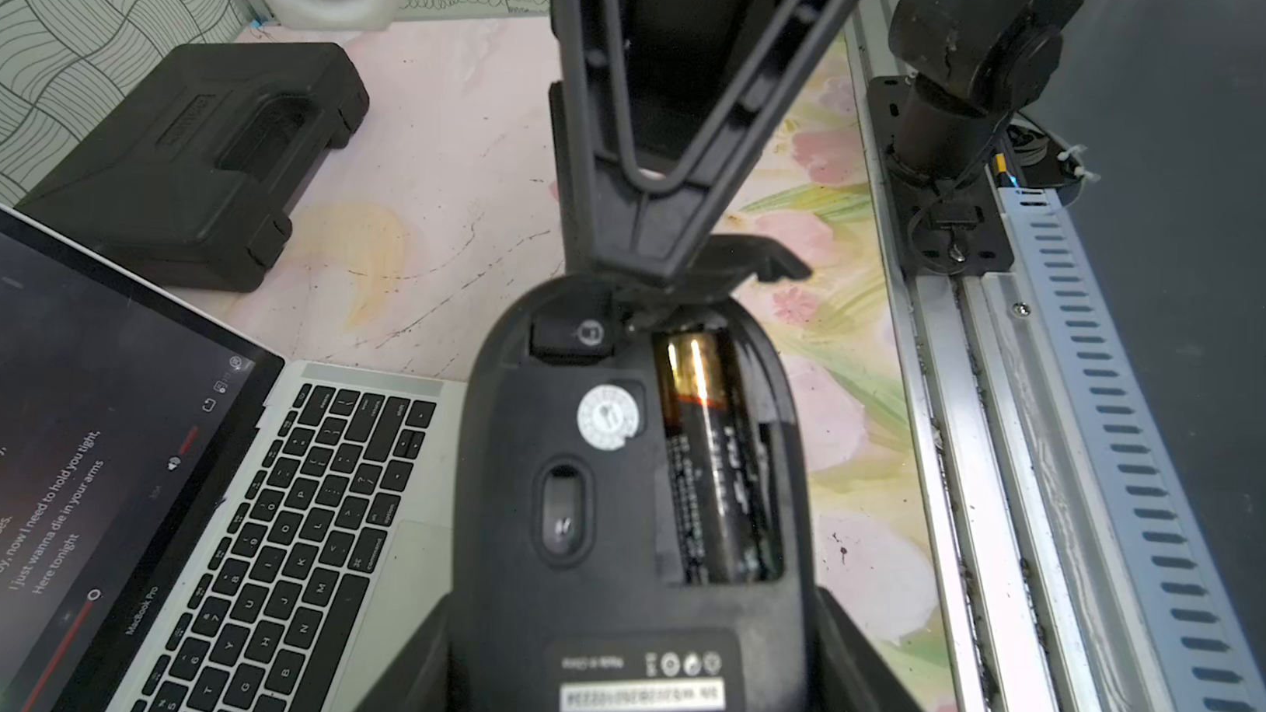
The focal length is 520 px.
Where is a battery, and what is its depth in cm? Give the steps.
Location: (711, 451)
Endpoints: (668, 462), (753, 453)
Apparent span = √((753 - 668)² + (462 - 453)²) = 85 px
Physical span ≈ 1.4 cm
Distance = focal length × physical span / apparent span = 520 × 1.4 / 85 = 8.6 cm
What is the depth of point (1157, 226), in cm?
36.4
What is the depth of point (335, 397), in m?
0.35
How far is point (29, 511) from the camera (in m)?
0.26
